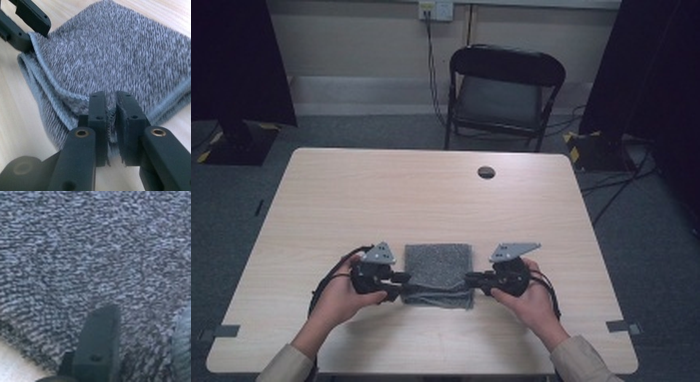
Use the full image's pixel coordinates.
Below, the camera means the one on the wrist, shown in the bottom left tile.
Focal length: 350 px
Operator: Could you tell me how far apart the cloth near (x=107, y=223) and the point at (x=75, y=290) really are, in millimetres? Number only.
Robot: 38
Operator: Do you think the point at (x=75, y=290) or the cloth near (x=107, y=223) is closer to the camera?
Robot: point at (x=75, y=290)
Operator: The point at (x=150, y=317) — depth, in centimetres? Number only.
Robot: 10.8
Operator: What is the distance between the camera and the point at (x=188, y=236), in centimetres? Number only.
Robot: 14.3
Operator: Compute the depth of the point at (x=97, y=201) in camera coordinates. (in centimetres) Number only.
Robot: 14.5
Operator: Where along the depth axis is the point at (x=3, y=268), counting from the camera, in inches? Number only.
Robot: 4.2
